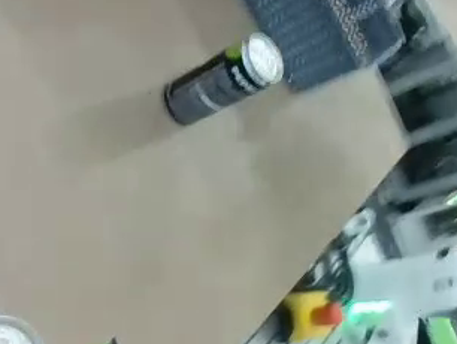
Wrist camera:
- the can near (248, 68) len: 14.2 centimetres
- lens-to-can near (248, 68) distance: 54.1 centimetres
- grip width for the can near (248, 68): 5.2 centimetres
